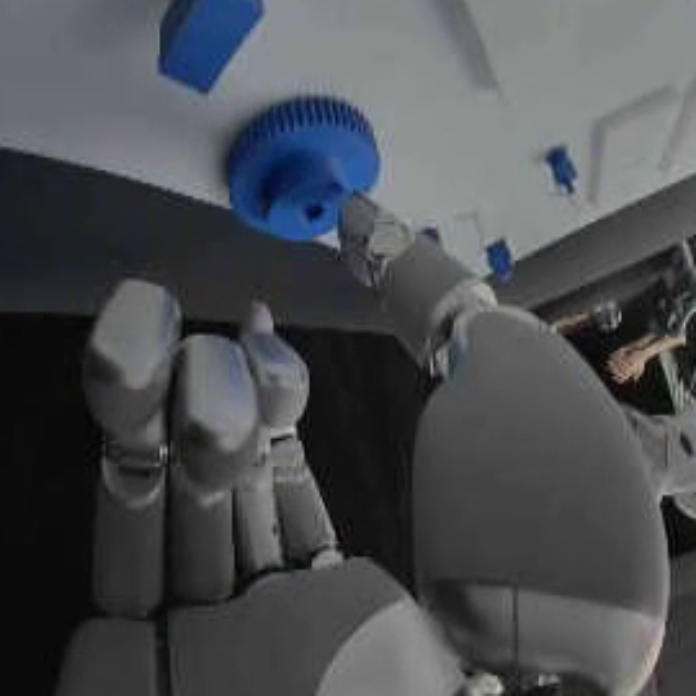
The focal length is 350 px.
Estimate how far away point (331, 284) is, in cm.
27.7
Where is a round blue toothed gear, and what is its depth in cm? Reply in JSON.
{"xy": [290, 168], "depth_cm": 11.0}
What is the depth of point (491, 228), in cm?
24.1
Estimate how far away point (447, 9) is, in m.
0.08
